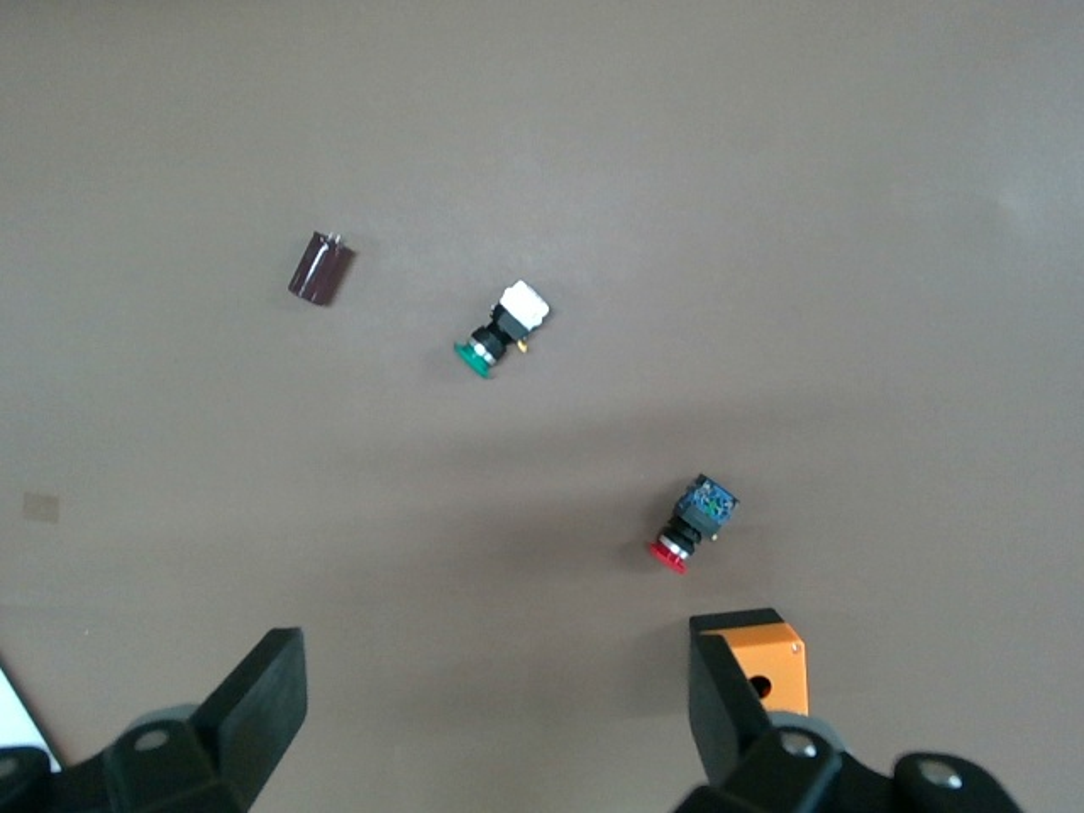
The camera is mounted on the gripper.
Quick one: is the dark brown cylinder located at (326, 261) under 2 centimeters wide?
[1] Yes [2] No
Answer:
2
